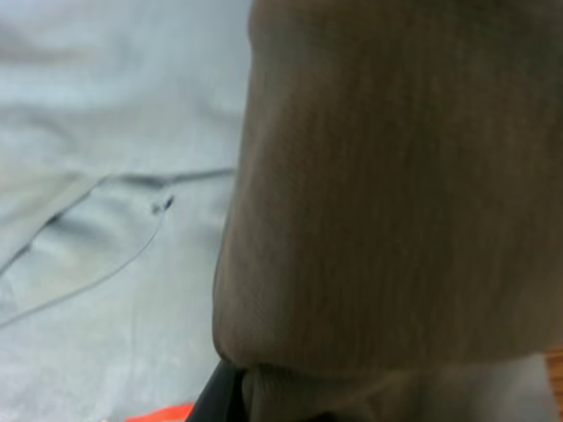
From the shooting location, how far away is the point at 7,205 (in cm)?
17.8

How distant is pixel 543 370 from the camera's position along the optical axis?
17.6 centimetres

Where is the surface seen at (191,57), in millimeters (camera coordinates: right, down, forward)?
(-33, -56, 155)

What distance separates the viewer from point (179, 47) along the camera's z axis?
0.508 feet

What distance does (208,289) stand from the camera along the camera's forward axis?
183 mm

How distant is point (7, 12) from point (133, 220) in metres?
0.092

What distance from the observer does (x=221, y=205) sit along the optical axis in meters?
0.169

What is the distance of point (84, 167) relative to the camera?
0.557 ft

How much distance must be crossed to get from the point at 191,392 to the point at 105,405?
46mm

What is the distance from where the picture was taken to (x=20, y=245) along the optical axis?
7.21 inches

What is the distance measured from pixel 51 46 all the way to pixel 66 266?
9.2 cm

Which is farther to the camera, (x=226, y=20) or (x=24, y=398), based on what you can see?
(x=24, y=398)

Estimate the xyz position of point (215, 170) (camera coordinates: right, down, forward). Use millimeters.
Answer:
(-26, -16, 165)

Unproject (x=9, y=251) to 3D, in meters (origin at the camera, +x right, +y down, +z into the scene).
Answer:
(-0.122, 0.018, 0.185)

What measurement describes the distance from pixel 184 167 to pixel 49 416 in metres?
0.155

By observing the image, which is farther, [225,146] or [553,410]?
[553,410]

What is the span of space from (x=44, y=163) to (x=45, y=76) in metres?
0.034

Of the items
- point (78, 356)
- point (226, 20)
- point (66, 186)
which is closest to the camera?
point (226, 20)

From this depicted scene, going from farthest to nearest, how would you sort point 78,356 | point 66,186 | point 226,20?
point 78,356 → point 66,186 → point 226,20

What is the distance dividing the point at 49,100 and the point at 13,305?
101 mm

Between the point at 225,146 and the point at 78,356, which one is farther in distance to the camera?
the point at 78,356

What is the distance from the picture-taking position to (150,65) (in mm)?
157

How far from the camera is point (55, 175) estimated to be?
0.172 m
